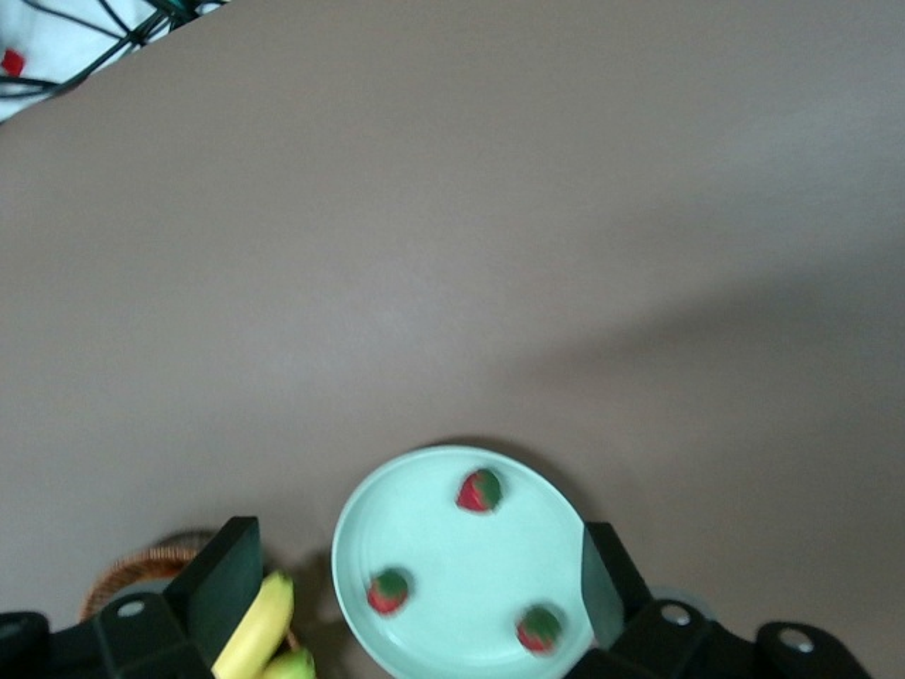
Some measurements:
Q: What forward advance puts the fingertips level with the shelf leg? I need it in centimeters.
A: I don't see any shelf leg in this image.
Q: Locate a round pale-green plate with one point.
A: (440, 552)
